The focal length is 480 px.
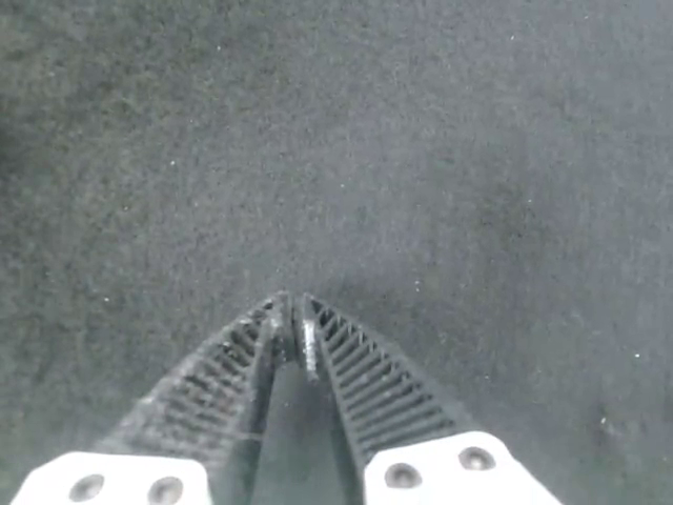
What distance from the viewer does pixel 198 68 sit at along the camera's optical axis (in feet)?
0.52

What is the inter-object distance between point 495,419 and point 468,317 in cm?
3.8

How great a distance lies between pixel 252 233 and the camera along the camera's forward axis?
0.514 feet

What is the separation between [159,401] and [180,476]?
20mm

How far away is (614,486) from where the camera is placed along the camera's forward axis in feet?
0.62

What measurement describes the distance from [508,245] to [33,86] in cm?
17.3

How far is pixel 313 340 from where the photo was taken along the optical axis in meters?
0.12

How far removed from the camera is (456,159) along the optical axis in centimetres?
19.0

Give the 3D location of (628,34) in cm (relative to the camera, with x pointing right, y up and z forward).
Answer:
(14.9, 10.6, 23.9)

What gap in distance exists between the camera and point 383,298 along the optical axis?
0.17m

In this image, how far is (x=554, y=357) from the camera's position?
0.625 ft

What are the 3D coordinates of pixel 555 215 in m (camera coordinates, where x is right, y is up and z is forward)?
(0.095, 0.013, 0.203)

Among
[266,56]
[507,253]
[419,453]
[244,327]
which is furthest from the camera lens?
[507,253]

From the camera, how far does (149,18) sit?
0.16m

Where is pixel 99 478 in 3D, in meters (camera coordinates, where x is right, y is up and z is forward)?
(-0.035, -0.036, 0.073)

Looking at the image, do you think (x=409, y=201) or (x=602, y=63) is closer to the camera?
(x=409, y=201)

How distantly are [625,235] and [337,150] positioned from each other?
0.14 meters

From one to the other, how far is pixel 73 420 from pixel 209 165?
84mm

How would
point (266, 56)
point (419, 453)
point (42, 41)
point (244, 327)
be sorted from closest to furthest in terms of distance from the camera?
1. point (419, 453)
2. point (244, 327)
3. point (42, 41)
4. point (266, 56)

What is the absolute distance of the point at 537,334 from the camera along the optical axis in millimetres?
189

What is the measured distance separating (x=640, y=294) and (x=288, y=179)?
166 millimetres

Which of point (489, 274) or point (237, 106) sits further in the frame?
point (489, 274)

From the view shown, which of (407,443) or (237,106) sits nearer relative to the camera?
(407,443)
